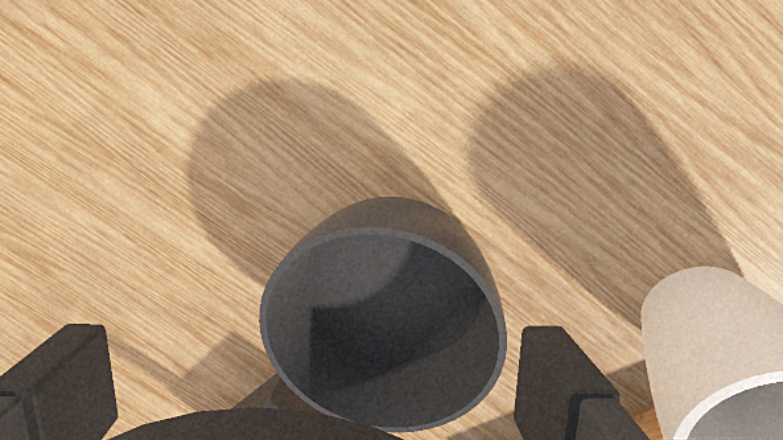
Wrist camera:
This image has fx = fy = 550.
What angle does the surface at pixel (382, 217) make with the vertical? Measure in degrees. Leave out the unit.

5

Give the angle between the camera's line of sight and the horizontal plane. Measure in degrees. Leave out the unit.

65

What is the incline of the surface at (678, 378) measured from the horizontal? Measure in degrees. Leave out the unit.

86

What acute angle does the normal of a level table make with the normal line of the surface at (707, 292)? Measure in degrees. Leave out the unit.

81

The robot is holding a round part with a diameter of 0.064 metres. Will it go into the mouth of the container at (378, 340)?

yes

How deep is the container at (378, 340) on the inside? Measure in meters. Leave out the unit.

0.039

